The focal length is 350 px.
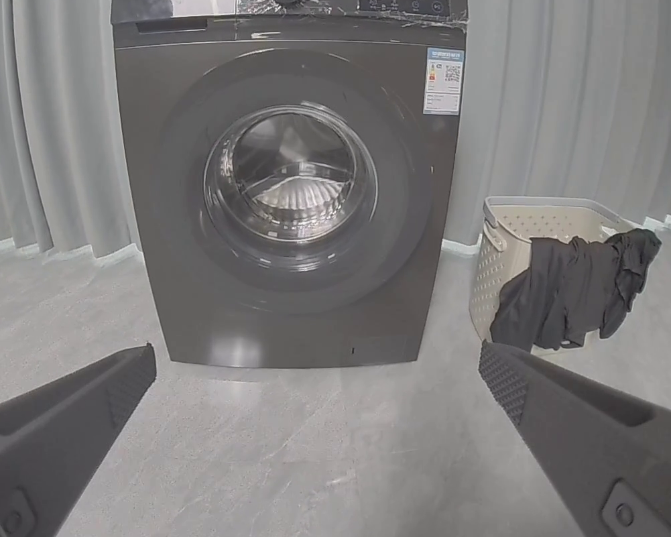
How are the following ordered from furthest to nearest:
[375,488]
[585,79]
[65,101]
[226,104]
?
[585,79] → [65,101] → [375,488] → [226,104]

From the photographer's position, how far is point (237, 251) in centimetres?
64.9

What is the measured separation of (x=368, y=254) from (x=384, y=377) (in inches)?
14.04

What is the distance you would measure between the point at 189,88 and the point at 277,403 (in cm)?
65.7

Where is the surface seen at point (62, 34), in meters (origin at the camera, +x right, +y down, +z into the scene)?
(-0.854, -0.670, 0.718)

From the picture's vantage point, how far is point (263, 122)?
19.90 inches

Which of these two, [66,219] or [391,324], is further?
[66,219]

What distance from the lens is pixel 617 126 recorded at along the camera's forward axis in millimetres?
1206

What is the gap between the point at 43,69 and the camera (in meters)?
0.785

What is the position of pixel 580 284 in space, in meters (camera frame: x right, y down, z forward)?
(0.530, 0.060, 0.692)

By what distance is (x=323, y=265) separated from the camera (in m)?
0.675

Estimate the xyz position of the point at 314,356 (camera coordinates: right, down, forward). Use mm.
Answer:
(-47, 202, 813)

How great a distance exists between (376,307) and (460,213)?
723mm

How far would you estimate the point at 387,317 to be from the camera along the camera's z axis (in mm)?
766

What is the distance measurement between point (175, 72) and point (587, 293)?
36.07 inches

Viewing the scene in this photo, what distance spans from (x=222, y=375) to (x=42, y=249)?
92.8 centimetres

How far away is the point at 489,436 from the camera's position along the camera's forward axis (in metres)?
0.707

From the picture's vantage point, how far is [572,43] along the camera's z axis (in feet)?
3.151

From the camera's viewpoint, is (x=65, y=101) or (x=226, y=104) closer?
(x=226, y=104)

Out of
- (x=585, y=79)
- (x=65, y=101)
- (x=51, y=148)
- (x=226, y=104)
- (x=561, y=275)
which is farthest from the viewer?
(x=585, y=79)

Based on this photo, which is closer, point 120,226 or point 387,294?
point 387,294

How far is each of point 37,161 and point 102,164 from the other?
252 millimetres

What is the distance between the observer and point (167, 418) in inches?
27.67
